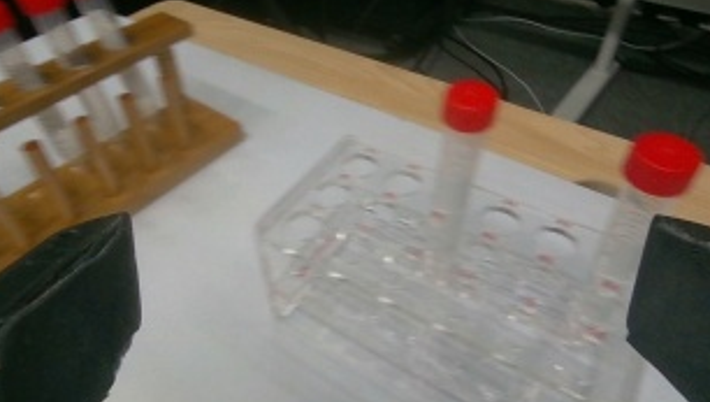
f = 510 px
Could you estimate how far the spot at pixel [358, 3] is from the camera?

The spot at pixel [358, 3] lies at roughly 60.1 inches from the camera.

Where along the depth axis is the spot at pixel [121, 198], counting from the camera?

Relative to the camera, the spot at pixel [121, 198] sits at a depth of 12.4 inches.

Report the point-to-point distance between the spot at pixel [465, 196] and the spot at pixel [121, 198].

The spot at pixel [121, 198] lies at a distance from the spot at pixel [465, 196] of about 8.6 inches.

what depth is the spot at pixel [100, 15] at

The spot at pixel [100, 15] has a depth from the camera of 11.8 inches.

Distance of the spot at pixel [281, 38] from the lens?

The camera is separated from the spot at pixel [281, 38] by 21.6 inches.

